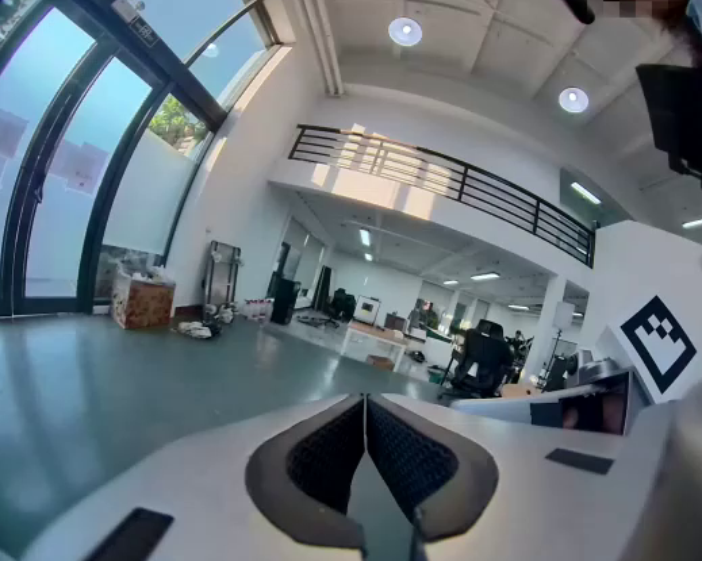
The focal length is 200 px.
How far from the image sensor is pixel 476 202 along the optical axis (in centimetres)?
290.8

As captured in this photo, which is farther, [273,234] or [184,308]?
[273,234]

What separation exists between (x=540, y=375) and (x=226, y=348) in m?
4.51

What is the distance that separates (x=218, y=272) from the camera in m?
2.69

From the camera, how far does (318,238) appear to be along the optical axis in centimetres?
670.2

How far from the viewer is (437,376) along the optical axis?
3.27 metres

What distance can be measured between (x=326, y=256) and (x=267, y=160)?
445.5 cm

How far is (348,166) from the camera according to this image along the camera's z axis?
128.45 inches

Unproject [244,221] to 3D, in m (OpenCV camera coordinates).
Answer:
(-1.700, -0.960, 3.045)

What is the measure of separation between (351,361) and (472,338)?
1.66 metres

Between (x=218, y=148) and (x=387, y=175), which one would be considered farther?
(x=387, y=175)

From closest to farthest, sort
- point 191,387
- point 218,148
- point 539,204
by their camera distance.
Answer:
point 191,387 < point 218,148 < point 539,204

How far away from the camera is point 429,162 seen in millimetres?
3024

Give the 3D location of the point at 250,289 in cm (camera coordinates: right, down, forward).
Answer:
(-190.6, 16.4, 371.0)

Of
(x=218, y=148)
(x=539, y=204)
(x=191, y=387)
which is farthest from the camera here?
(x=539, y=204)

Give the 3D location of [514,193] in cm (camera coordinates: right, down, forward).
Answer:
(277.5, -154.4, 280.4)

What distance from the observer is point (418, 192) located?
2.89 metres

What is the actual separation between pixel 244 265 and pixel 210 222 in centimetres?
108.2

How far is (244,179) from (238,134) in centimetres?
64.4

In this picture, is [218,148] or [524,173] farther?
[524,173]

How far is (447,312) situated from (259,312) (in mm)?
5837

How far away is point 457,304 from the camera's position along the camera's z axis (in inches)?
256.55

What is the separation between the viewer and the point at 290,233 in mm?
5042
